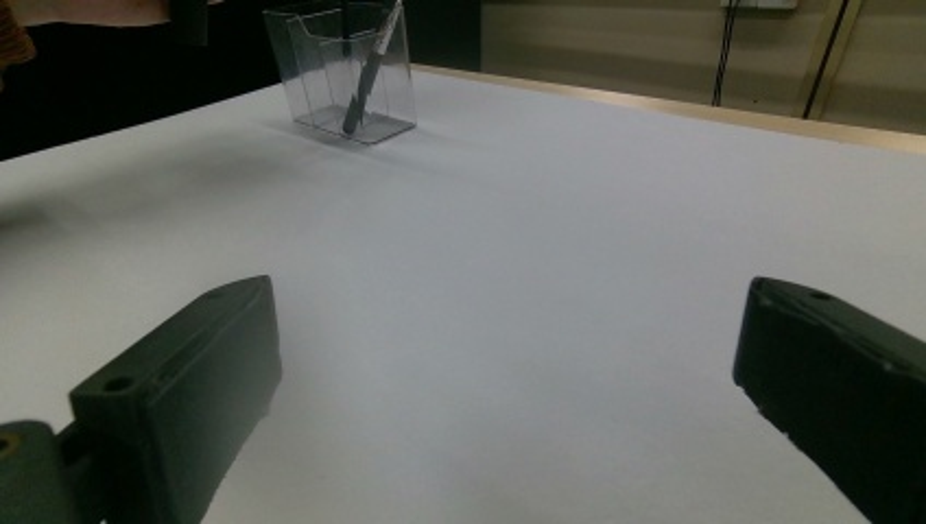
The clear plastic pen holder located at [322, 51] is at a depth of 381 mm.
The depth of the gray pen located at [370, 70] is 381 mm.
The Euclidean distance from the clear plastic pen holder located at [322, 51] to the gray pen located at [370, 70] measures 42 mm.
